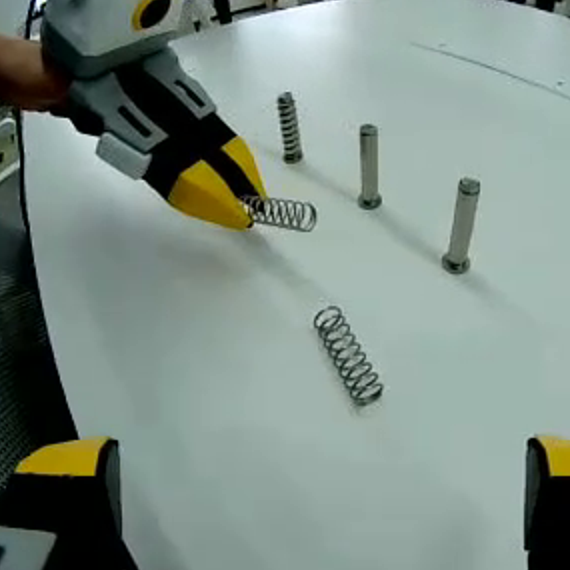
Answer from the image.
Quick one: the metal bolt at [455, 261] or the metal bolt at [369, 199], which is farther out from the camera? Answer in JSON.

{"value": "metal bolt at [369, 199]"}

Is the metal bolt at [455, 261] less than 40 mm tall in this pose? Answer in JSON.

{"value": false}

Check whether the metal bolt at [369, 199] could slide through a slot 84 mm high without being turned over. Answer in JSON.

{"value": true}

